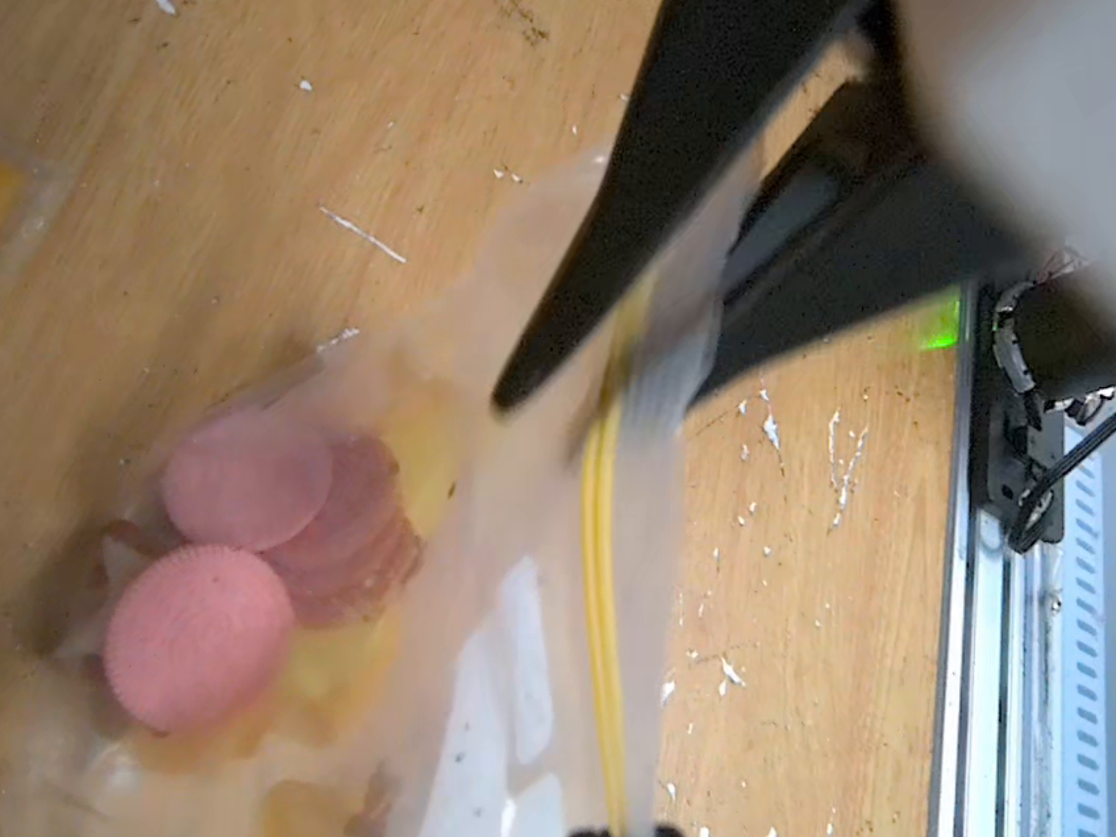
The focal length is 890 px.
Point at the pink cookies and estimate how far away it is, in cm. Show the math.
Position in the image: (200, 633)
Opposite edges: (141, 575), (252, 700)
Span in pixels = sqrt((252 - 141)**2 + (700 - 575)**2) = 167 px
Actual span ~ 4.0 cm
Distance = focal length * actual span / span in pixels = 890 * 4.0 / 167 = 21.3 cm
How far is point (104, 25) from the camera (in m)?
0.260
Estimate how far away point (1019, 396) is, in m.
0.488
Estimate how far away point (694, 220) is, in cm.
12.0
